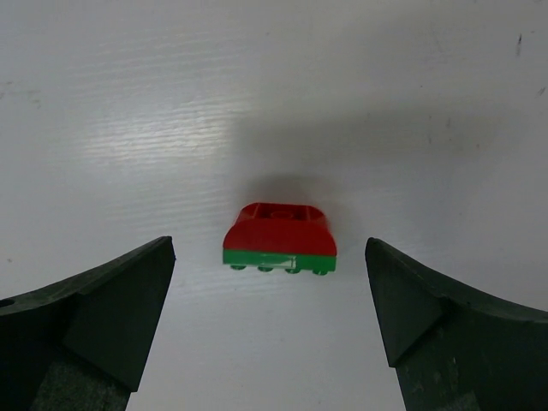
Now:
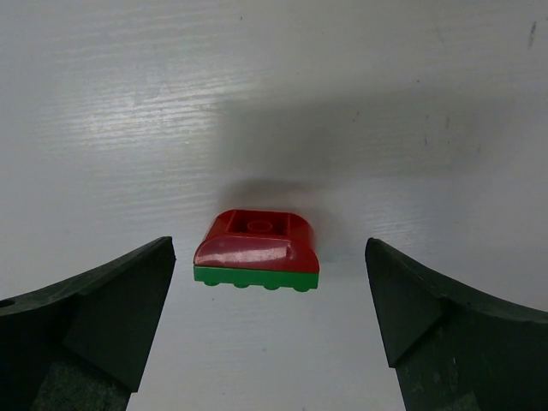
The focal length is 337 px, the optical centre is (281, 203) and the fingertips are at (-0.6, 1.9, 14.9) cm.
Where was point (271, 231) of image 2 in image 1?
[293, 218]
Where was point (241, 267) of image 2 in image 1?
[266, 251]
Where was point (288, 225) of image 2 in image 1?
[307, 214]
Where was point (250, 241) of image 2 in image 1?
[274, 227]
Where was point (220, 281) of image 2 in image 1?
[247, 264]
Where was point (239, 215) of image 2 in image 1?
[262, 206]
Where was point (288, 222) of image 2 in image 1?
[307, 212]
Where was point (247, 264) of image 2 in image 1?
[271, 248]
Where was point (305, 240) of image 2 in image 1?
[323, 226]
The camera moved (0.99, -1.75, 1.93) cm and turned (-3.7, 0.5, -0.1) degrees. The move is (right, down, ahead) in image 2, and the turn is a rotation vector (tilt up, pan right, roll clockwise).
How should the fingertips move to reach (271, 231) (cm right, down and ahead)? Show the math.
Match in image 1: (293, 218)
Lens distortion: small
Without the rotation = (293, 218) rotated by (3.7, -0.5, 0.1) degrees = (290, 196)
Shift in y = 196 - 231 = -35 px
Pixels from centre = 196 - 203 = -7 px
Depth = (focal length × move down - pixels from centre × move ahead) / shift = (337 × (-1.75) - (-7) × 1.93) / (-35) = (-589.75 - (-13.51)) / (-35) = -576.24 / (-35) = 16.5 cm
Right of the camera = (x - centre x) × depth / focal length = (271 - 281) × 16.5 / 337 = -0.5 cm
Down from the camera = (y - centre y) × depth / focal length = (231 - 203) × 16.5 / 337 = 1.4 cm
From the fingertips = (right, down, depth) - fingertips = (-0.5, 1.4, 16.5) - (-0.6, 1.9, 14.9) = (0.1, -0.5, 1.6) cm
Would the fingertips close on that exact spot? maybe
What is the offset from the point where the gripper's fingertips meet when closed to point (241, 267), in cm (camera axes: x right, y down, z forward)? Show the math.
Match in image 1: (266, 251)
Lens distortion: small
Without the rotation = (266, 251) rotated by (3.7, -0.5, 0.1) degrees = (263, 229)
Shift in y = 229 - 267 = -38 px
Pixels from centre = 229 - 203 = 26 px
Depth = (focal length × move down - pixels from centre × move ahead) / shift = (337 × (-1.75) - 26 × 1.93) / (-38) = (-589.75 - 50.18) / (-38) = -639.93 / (-38) = 16.8 cm
Right of the camera = (x - centre x) × depth / focal length = (241 - 281) × 16.8 / 337 = -2.0 cm
Down from the camera = (y - centre y) × depth / focal length = (267 - 203) × 16.8 / 337 = 3.2 cm
From the fingertips = (right, down, depth) - fingertips = (-2.0, 3.2, 16.8) - (-0.6, 1.9, 14.9) = (-1.4, 1.3, 1.9) cm
Would the fingertips close on that exact spot? no
